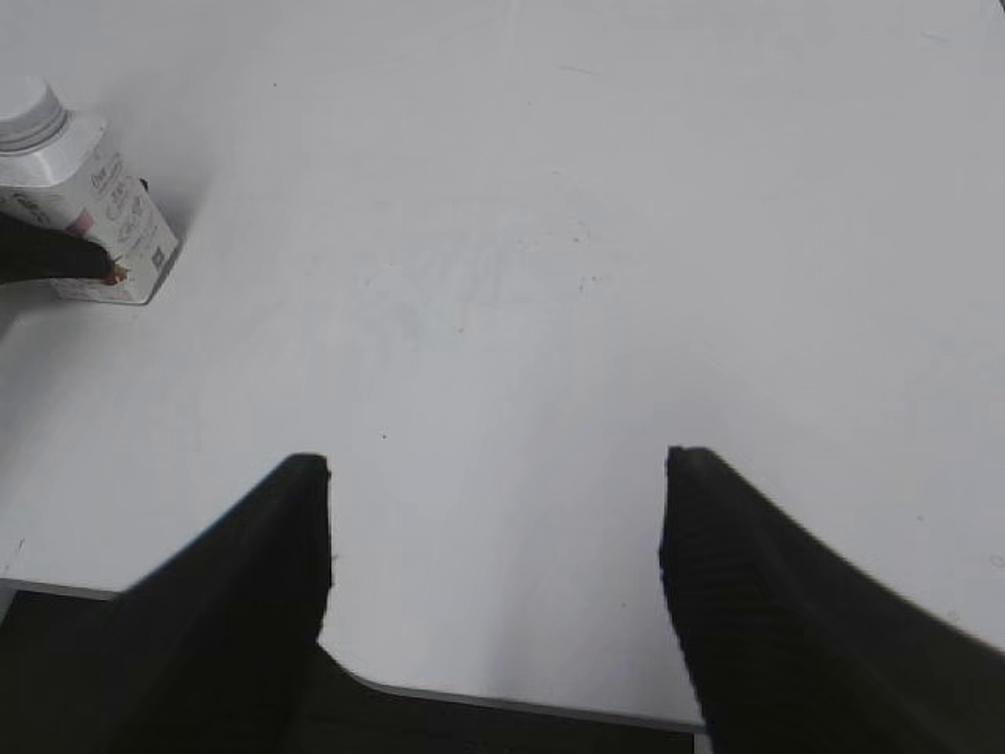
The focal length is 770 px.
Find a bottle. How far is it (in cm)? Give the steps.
Pixel: (88, 203)
Opposite edges: (27, 222), (121, 159)
Apparent span = √((121 − 27)² + (222 − 159)²) = 113 px
Physical span ≈ 5.6 cm
Distance from the camera = focal length × physical span / apparent span = 770 × 5.6 / 113 = 38.2 cm
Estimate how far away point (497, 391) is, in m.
0.401
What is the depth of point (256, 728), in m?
0.088
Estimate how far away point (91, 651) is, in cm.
7.1
